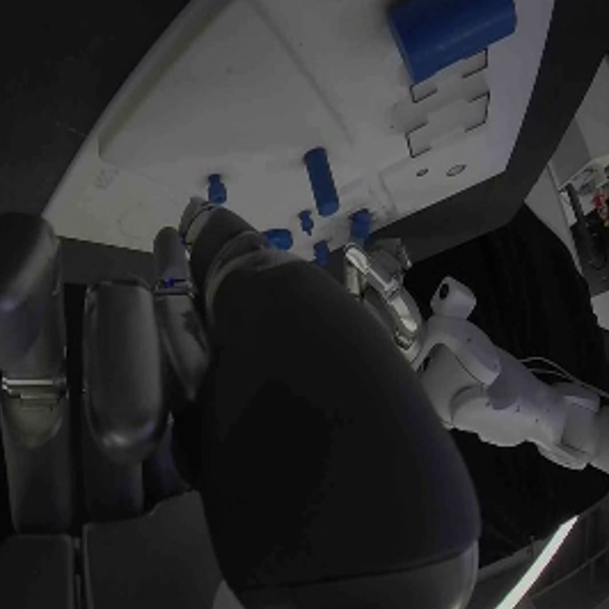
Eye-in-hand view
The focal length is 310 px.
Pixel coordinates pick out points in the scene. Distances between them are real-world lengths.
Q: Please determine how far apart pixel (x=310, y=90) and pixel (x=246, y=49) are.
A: It's about 0.047 m.
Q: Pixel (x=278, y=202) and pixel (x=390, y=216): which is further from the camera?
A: It would be pixel (x=390, y=216).
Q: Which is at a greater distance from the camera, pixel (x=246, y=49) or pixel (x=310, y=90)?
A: It would be pixel (x=310, y=90).
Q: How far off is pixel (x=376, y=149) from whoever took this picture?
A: 0.257 m from the camera.
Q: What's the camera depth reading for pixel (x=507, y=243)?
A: The depth is 1.265 m.
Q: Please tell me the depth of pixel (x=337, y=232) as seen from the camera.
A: It's roughly 0.409 m from the lens.
